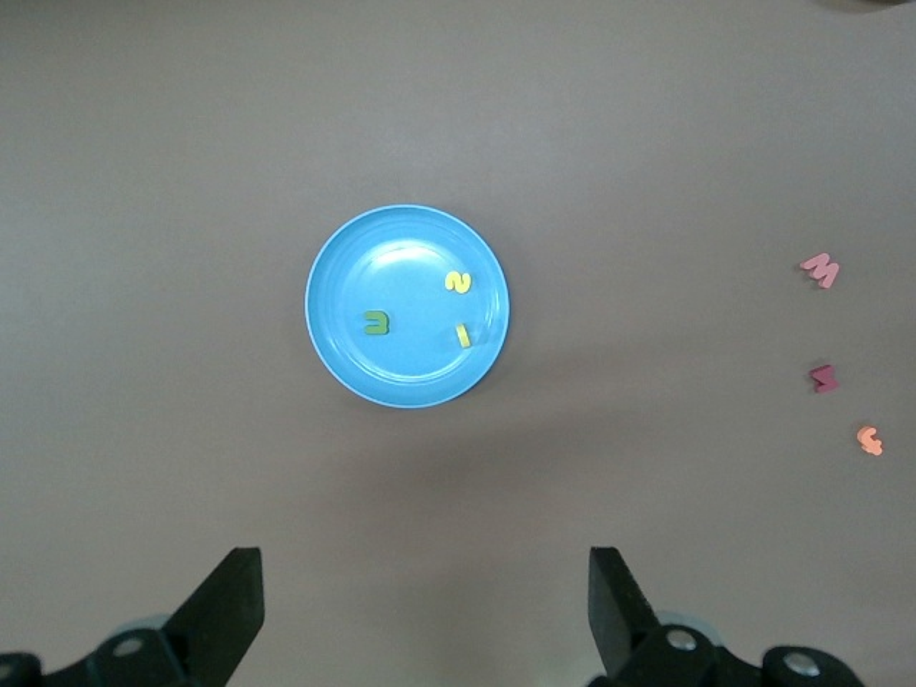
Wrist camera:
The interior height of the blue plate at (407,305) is 0.020 meters.
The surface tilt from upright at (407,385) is 58°.
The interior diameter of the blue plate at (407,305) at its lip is 0.185 meters.
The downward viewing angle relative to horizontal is 81°.
